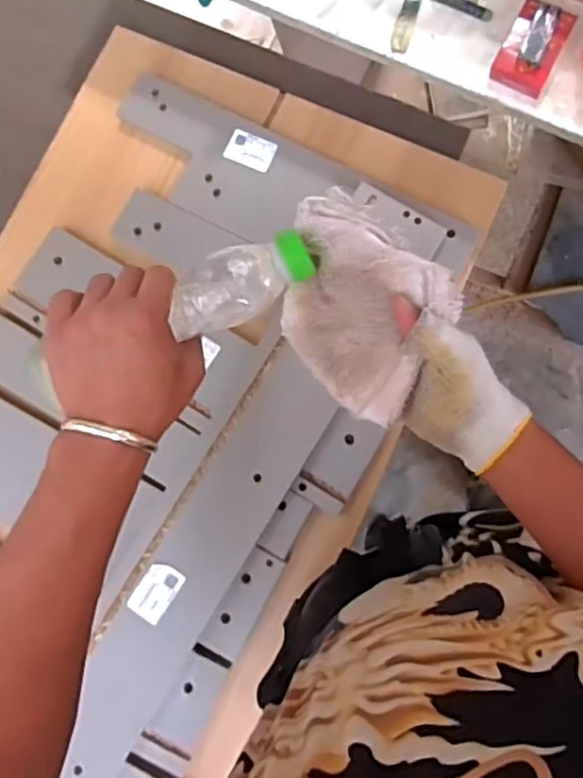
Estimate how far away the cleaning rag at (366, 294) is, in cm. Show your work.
Opposite edges: (303, 200), (452, 324)
Actual span ≈ 15.9 cm
Apparent span = √((452 - 303)² + (324 - 200)²) = 194 px
Focal length ≈ 630 px
Depth = focal length · actual span / apparent span = 630 · 15.9 / 194 = 51.6 cm
